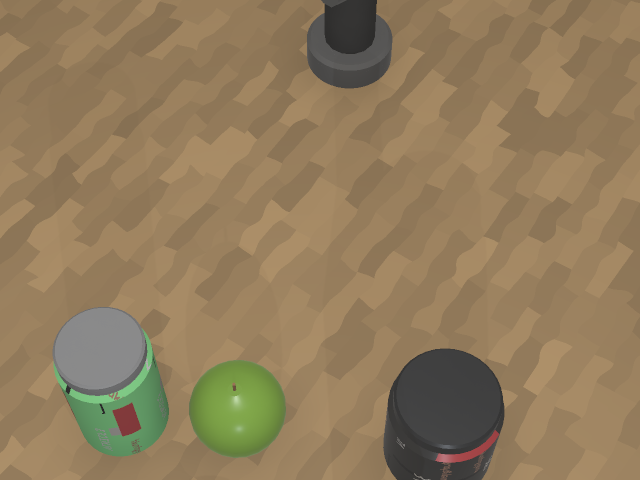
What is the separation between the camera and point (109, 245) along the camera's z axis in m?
1.034

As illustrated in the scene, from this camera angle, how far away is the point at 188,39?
1.169 metres

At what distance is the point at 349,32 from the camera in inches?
42.73

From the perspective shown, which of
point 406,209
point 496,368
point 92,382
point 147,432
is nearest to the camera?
point 92,382

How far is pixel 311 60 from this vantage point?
44.40 inches

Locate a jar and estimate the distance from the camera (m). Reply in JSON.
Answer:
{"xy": [443, 417], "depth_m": 0.827}

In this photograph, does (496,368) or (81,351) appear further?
(496,368)

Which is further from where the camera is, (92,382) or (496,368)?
(496,368)

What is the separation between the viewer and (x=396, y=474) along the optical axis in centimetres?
89.8

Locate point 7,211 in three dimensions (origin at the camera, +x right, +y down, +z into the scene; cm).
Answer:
(-29.5, -2.7, 105.4)

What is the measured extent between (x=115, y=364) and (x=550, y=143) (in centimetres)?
50.0

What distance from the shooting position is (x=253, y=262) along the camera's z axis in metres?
1.023

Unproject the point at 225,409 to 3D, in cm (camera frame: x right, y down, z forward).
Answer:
(-7.4, 13.2, 87.0)

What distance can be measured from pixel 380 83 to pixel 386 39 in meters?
0.045

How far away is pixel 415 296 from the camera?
1.003m

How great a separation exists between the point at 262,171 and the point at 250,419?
29.2cm

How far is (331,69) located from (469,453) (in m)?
0.442

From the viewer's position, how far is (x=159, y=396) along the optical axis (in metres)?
0.889
